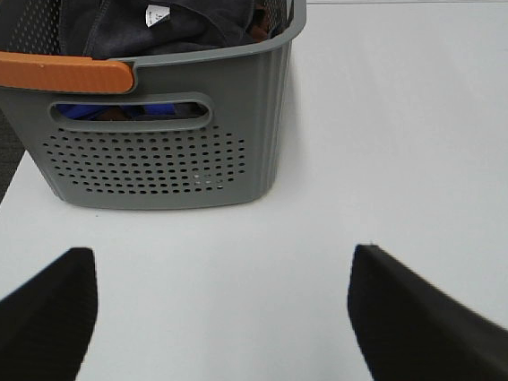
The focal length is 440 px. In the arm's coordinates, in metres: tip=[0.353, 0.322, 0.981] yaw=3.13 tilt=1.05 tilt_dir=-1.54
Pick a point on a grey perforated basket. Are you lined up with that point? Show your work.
Grey perforated basket: at (162, 158)
Going straight down, the gripper lands: below the picture
Error right in the picture ≈ -0.056 m
Error up in the picture ≈ 0.185 m
Picture right, in the arm's axes = (cos(yaw), sin(yaw)) = (cos(3.13), sin(3.13)) = (-1.000, 0.012)
Picture up, in the arm's axes = (-sin(yaw), cos(yaw)) = (-0.012, -1.000)
Move = error right * picture right + error up * picture up = -0.056 * (-1.000, 0.012) + 0.185 * (-0.012, -1.000) = (0.054, -0.186) m
Goal = tip + move = (0.353, 0.322) + (0.054, -0.186) = (0.407, 0.136) m
Length of the move = sqrt(0.054^2 + (-0.186)^2) = 0.194 m
Lined up (within 0.02 m)? 0.194 >= 0.02, so no
